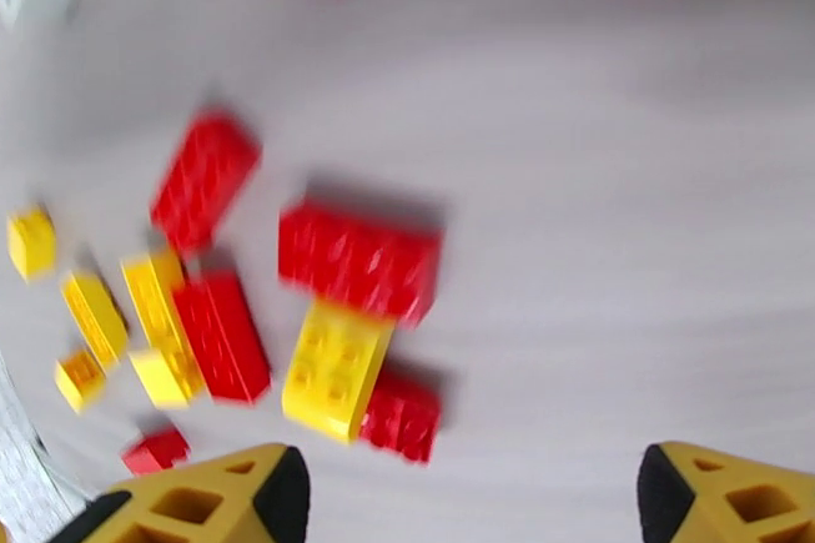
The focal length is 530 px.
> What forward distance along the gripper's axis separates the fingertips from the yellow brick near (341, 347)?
0.092 m
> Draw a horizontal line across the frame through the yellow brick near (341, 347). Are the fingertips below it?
Yes
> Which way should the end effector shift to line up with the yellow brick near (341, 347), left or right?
Left
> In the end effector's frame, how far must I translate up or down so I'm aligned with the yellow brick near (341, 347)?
0.050 m down
